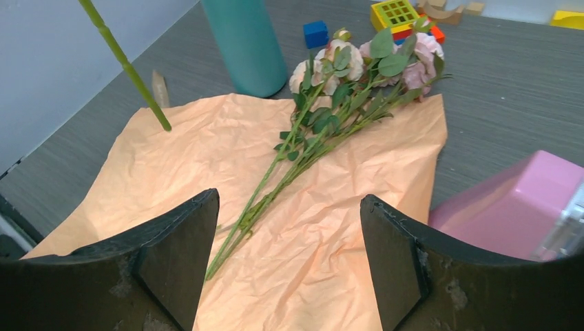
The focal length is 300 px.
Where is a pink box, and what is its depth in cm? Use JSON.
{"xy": [499, 216], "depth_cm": 18.0}
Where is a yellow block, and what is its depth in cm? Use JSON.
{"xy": [568, 20], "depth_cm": 48.2}
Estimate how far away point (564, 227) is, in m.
0.157
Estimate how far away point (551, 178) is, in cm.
16.2
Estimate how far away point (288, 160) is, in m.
0.433
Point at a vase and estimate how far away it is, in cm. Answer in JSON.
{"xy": [237, 18], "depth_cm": 40.2}
